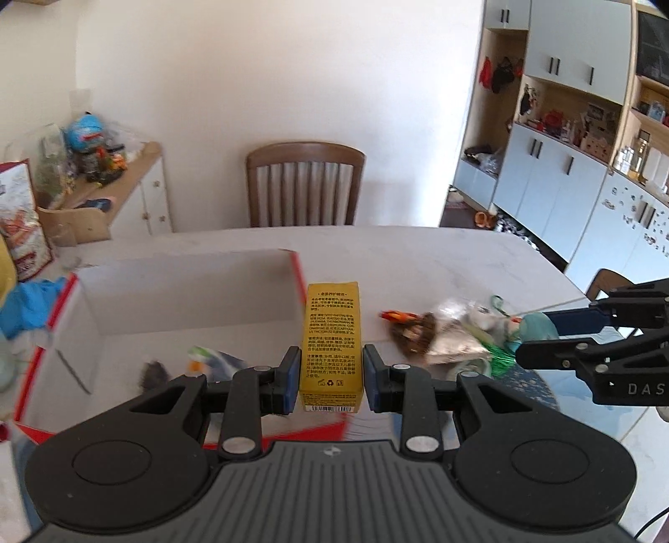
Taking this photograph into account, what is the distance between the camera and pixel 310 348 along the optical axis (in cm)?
15.3

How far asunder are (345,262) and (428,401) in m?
0.458

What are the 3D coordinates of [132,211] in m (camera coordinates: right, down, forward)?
(-0.523, -0.175, 0.694)

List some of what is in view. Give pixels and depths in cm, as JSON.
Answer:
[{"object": "yellow carton", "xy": [330, 347], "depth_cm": 15.3}]

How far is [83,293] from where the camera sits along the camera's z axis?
294mm

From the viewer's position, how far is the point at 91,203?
0.588 m

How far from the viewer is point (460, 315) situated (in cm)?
41.8

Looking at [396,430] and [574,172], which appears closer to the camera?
[396,430]

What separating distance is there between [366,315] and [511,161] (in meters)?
2.556

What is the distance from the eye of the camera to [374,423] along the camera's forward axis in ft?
0.998

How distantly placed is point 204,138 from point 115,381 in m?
0.986

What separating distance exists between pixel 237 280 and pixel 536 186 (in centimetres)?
251.5

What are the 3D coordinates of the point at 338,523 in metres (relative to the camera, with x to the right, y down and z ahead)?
(0.001, 0.039, 0.038)

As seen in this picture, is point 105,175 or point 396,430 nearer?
point 396,430

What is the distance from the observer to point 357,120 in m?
1.131

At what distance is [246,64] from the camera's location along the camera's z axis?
0.886 meters

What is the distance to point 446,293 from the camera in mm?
493

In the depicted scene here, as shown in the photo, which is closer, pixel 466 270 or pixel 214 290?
pixel 214 290
